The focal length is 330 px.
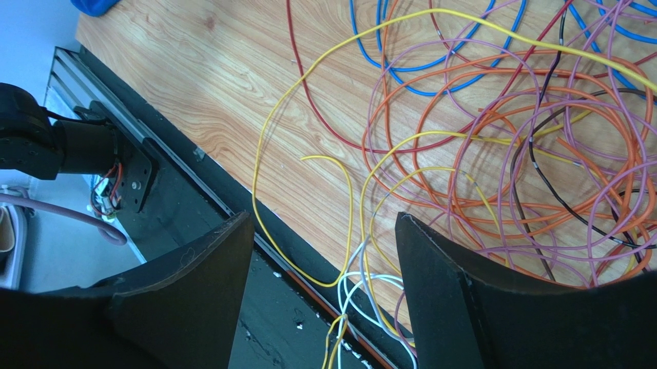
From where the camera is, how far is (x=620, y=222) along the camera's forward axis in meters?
0.132

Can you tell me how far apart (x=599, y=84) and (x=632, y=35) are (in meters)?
0.024

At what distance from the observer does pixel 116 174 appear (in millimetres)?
413

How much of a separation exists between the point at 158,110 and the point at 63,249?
34.2 centimetres

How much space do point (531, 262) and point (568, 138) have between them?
6.6 cm

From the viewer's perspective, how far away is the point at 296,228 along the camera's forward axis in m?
0.265

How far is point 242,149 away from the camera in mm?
303

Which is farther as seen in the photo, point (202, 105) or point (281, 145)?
point (202, 105)

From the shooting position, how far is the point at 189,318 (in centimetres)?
8.1

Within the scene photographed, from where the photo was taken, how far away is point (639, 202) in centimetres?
13.3

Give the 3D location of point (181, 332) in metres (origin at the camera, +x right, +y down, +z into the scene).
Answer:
(-0.034, 0.035, 0.078)

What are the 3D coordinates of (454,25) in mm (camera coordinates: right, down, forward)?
(78, -95, 197)

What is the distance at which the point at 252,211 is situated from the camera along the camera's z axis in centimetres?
30.5

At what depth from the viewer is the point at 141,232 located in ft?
1.292

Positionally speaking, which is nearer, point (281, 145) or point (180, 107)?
point (281, 145)

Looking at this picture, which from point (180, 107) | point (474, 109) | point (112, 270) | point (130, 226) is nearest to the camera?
point (474, 109)

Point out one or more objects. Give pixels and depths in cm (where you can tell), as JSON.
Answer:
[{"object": "cables", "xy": [478, 145]}, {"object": "worktop", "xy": [193, 69], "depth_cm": 34.9}]

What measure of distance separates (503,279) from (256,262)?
0.241 m
